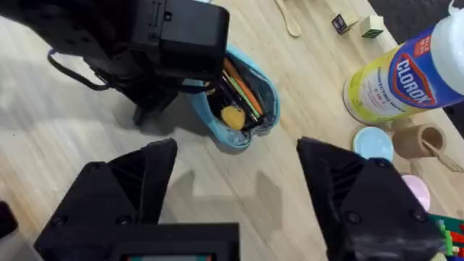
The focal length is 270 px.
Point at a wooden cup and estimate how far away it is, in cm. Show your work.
Location: (416, 141)
Opposite edges: (416, 126), (421, 156)
Apparent size = sqrt((421 - 416)^2 + (156 - 126)^2) = 30 px
Actual size ≈ 5.4 cm
Distance = focal length * actual size / apparent size = 270 * 5.4 / 30 = 48.6 cm
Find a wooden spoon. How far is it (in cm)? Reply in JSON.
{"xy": [286, 17], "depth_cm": 50.5}
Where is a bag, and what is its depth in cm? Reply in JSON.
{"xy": [239, 109], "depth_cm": 42.7}
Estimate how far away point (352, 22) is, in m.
0.499
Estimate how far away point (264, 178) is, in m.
0.445
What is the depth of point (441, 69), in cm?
31.2
